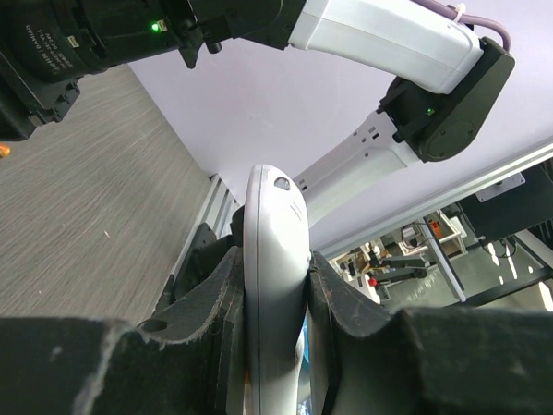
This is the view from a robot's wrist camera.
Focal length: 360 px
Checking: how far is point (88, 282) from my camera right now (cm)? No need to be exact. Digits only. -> 35
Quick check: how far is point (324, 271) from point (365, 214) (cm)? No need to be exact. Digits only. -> 76
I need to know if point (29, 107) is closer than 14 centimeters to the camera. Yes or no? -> no
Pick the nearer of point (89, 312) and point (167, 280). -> point (89, 312)
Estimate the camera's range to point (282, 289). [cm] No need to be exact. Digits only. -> 10
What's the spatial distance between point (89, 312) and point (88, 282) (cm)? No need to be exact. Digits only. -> 3
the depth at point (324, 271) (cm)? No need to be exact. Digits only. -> 11
